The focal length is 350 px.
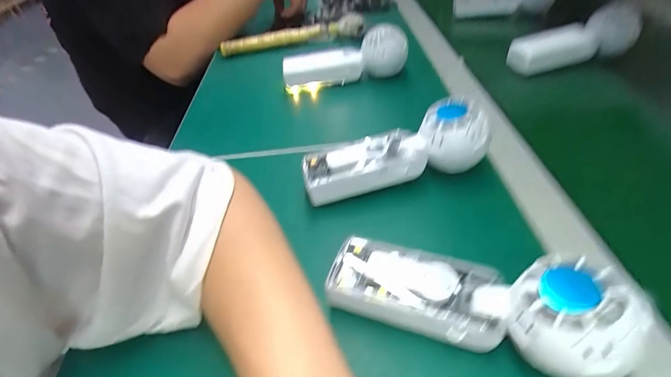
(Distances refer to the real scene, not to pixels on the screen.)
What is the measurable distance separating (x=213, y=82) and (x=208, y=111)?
69 millimetres

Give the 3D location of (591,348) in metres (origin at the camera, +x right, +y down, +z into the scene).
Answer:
(0.122, 0.076, 0.167)

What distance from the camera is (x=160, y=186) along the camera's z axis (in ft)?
0.68

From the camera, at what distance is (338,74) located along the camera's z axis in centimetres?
48.4

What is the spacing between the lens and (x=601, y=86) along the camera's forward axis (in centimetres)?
57.3

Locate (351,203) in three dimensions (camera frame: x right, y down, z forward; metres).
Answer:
(0.014, 0.014, 0.323)

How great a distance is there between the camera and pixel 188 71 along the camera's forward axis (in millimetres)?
650

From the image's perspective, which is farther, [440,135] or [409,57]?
[409,57]

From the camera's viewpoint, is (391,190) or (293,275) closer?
(293,275)

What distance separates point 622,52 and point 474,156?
1.269 ft

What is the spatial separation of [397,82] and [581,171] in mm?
483

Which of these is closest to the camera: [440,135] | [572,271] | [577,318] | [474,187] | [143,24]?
[577,318]

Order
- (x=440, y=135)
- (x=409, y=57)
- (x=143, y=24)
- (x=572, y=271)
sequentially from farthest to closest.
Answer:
(x=143, y=24)
(x=409, y=57)
(x=440, y=135)
(x=572, y=271)

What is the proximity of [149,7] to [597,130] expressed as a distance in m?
0.82

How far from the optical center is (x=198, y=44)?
25.04 inches

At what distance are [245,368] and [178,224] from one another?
0.09m

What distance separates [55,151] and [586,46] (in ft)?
1.94

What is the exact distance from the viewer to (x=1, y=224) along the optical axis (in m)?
0.16

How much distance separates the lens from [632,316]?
167 millimetres

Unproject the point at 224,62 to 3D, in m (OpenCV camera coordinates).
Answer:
(-0.192, -0.219, 0.609)

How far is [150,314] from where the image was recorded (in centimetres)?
22.1

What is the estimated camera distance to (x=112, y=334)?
8.75 inches

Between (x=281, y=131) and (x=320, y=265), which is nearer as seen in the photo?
(x=320, y=265)
